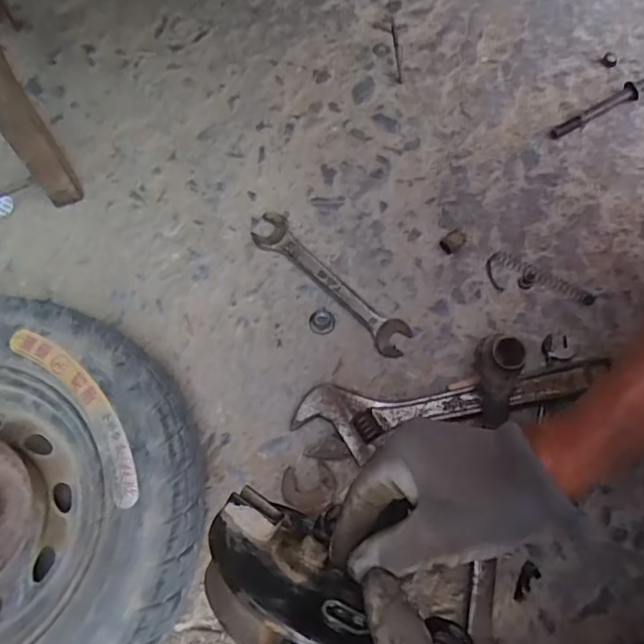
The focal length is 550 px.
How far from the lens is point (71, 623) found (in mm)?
357

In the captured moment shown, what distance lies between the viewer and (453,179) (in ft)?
1.886

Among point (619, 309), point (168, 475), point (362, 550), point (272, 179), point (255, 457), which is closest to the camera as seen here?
point (362, 550)

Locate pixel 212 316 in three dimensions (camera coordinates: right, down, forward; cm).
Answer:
(-10.4, -0.6, 52.4)

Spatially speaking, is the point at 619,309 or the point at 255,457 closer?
the point at 255,457

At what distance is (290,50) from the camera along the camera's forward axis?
2.081 ft

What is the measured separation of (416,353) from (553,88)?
360mm

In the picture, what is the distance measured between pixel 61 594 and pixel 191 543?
9.0 cm

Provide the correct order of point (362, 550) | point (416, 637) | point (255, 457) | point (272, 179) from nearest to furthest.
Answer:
point (416, 637) → point (362, 550) → point (255, 457) → point (272, 179)

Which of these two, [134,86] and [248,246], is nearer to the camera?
[248,246]

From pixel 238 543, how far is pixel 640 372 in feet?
0.806

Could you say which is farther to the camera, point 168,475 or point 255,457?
point 255,457

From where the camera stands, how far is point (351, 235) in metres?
0.552

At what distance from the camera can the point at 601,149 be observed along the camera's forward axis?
592 mm

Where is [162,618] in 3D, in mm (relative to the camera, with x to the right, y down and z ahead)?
(-108, 201, 374)

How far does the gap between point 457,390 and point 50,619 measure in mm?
348

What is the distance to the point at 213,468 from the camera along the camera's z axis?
1.547 ft

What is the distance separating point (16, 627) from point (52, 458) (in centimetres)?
11.7

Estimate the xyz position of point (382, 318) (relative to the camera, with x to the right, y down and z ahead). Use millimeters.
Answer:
(56, -3, 513)

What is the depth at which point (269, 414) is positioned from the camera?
1.601 feet

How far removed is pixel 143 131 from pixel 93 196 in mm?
93

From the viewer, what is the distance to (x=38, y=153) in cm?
48.6

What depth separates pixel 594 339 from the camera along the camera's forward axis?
51.5cm
